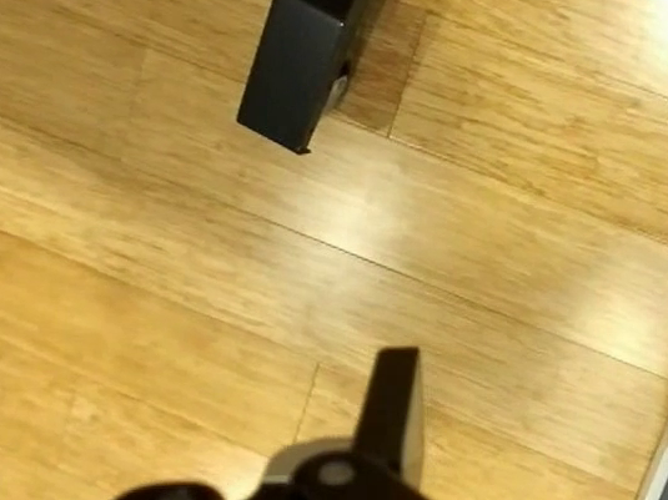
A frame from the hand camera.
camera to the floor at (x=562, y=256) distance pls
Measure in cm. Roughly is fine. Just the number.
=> 95
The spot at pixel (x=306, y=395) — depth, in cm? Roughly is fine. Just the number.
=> 110
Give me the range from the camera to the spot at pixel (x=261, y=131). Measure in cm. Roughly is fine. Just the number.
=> 92
